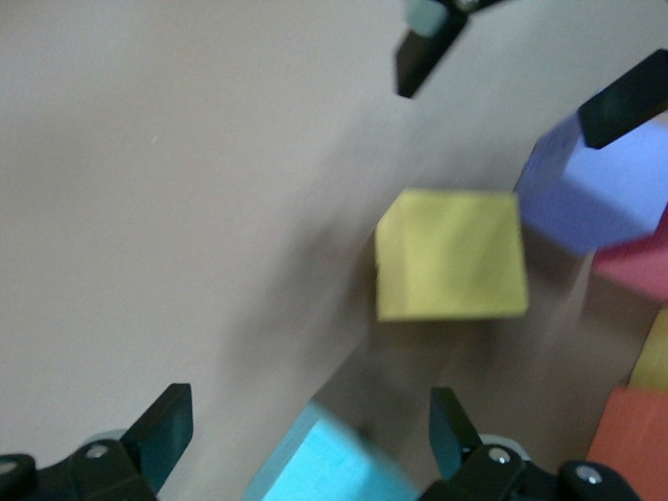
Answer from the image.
> To slide the yellow cube near (x=451, y=254) toward the light blue cube near (x=329, y=466), which way should I push it, left or right, from the camera's view?
left
> The arm sets a ruler down so it separates the yellow cube near (x=451, y=254) from the light blue cube near (x=329, y=466). Which side of the ruler is the yellow cube near (x=451, y=254) on in the image, left or right?
right
> Taking image rows numbered from the top, is the row of the yellow cube near (x=451, y=254) minus the row of the light blue cube near (x=329, y=466) negative or positive?
negative
